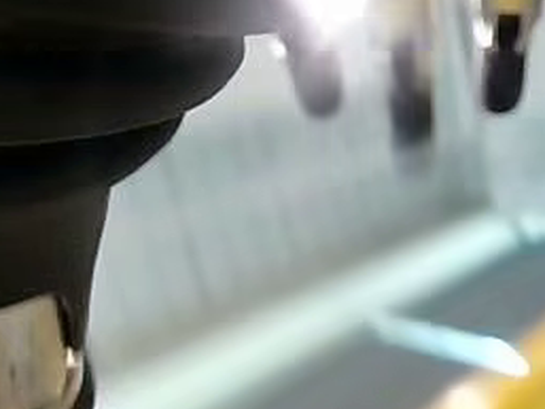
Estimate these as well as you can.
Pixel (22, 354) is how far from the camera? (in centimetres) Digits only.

8.1

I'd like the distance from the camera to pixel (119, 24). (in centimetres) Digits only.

5.9

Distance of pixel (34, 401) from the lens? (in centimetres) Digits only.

8.8

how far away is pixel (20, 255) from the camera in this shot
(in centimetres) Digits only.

7.7

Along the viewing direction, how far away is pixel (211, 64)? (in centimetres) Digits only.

7.4

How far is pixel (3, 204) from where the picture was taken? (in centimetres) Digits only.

6.9

